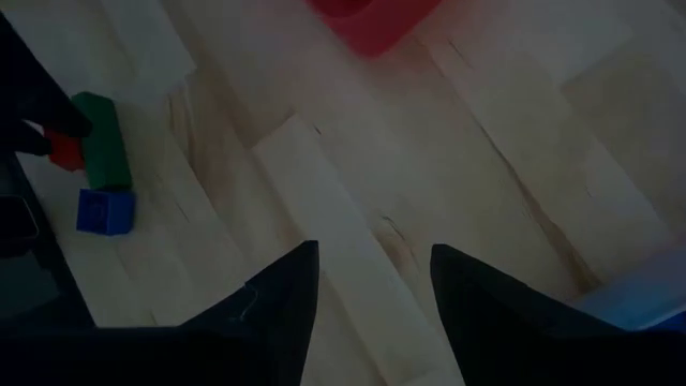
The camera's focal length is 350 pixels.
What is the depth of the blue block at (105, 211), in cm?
26.7
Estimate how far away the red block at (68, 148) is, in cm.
25.3
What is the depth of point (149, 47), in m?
0.277
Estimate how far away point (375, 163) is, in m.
0.229
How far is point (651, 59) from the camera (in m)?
0.189
